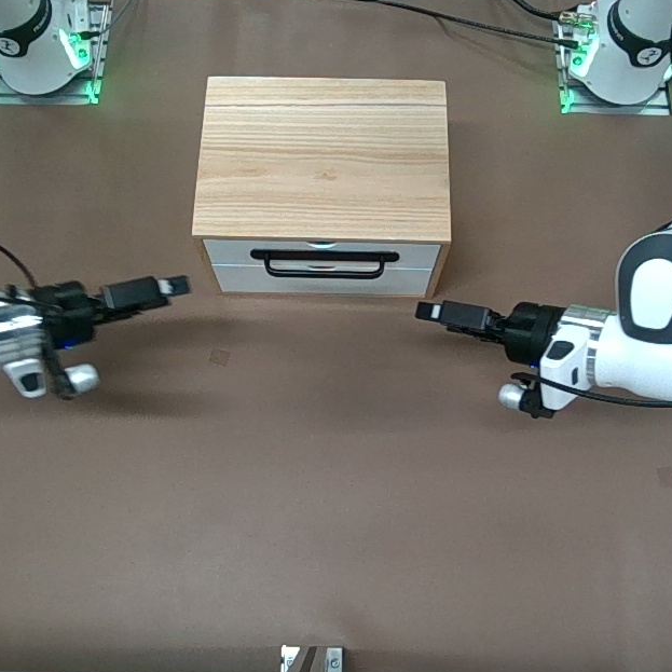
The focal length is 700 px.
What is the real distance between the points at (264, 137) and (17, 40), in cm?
49.9
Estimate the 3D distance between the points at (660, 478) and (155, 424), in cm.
76.3
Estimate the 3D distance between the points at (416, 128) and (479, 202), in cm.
25.6
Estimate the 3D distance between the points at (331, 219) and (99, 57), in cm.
65.8
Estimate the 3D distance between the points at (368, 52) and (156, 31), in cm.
39.7
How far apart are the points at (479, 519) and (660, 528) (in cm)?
26.2
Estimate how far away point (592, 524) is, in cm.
102.5
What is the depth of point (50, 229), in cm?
118.7
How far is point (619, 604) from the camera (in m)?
0.98
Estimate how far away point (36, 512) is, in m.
1.03
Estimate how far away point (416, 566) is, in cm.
100.8
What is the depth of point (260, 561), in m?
1.01
